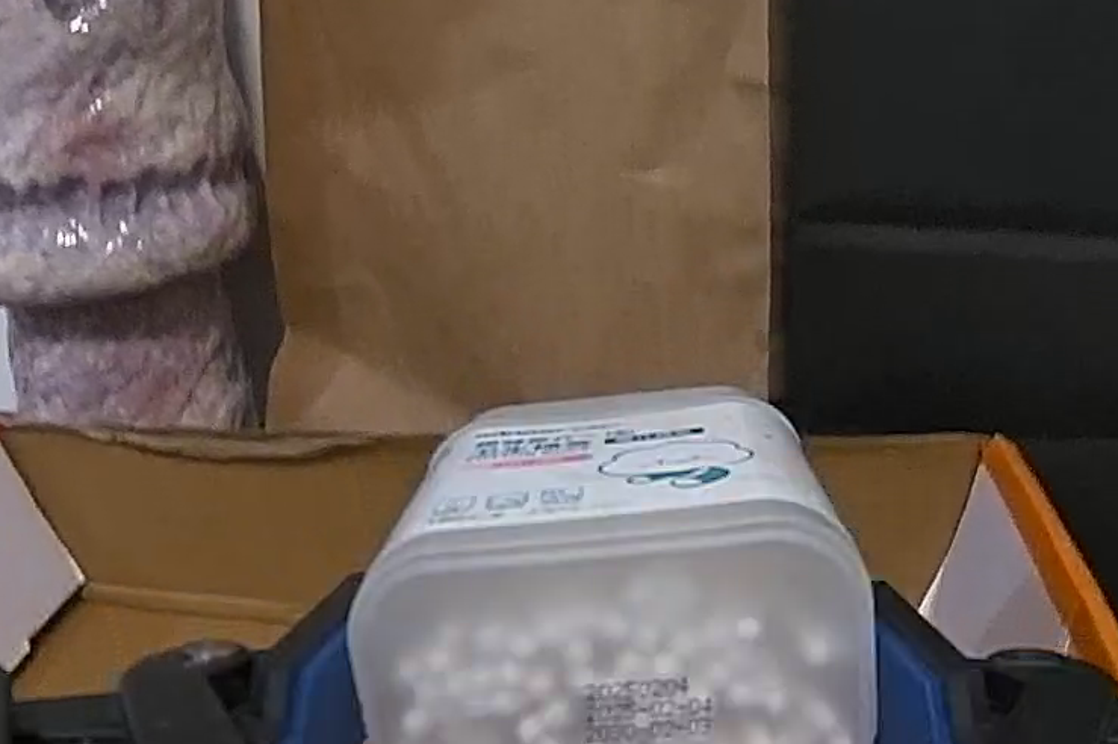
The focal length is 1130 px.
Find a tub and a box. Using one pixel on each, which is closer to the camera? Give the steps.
Tub: at (618, 635), depth ≈ 11.0 cm
Box: at (164, 575), depth ≈ 35.7 cm
Comparison: 11.0 < 35.7
Closer to the camera: tub
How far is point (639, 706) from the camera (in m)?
0.110
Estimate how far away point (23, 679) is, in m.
0.314
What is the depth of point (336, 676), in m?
0.112
